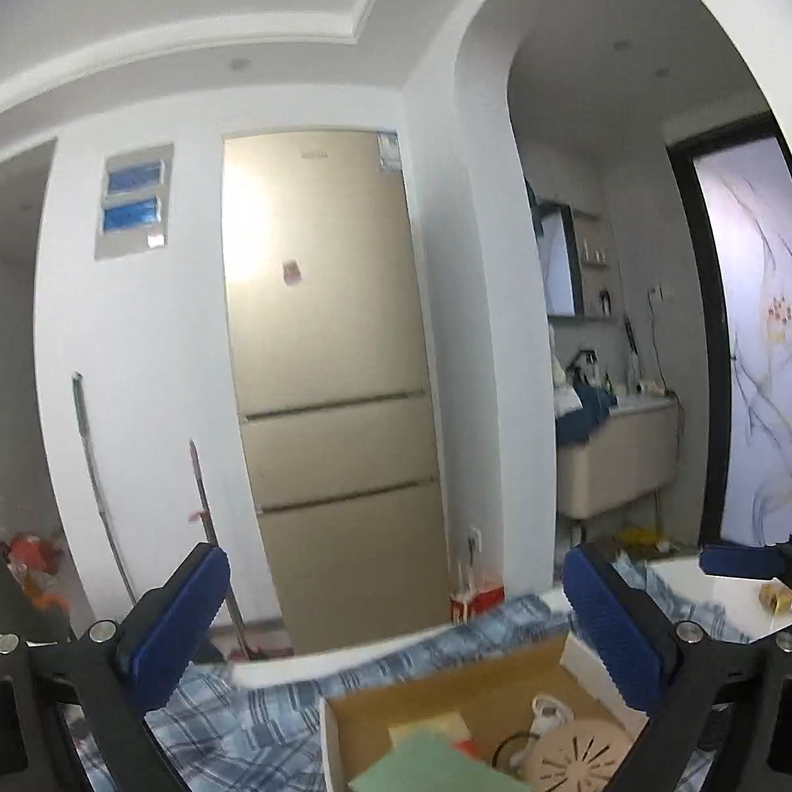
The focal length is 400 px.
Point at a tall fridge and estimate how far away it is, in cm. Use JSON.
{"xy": [319, 269], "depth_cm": 97.7}
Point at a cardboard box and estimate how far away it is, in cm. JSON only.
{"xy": [493, 694], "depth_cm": 31.0}
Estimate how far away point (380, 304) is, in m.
1.036
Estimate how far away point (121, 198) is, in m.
1.152
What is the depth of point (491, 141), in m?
1.163
